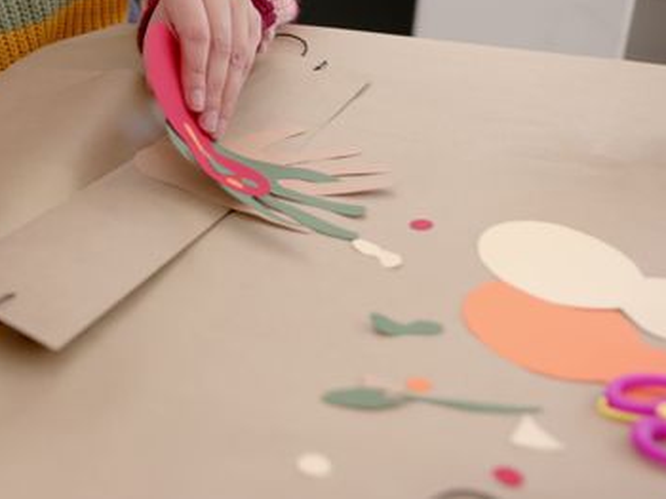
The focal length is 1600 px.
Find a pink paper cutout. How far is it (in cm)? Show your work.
Location: (185, 120)
Endpoints: (143, 39), (255, 197)
Size in pixels = √((255 − 143)² + (197 − 39)²) = 194 px
Real size ≈ 13.3 cm
Distance from the camera = focal length × real size / size in pixels = 1600 × 13.3 / 194 = 109.7 cm
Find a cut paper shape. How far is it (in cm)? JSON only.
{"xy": [569, 339], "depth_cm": 89.7}
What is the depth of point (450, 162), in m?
1.072
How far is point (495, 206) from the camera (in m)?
1.018
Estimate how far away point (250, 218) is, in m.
1.010
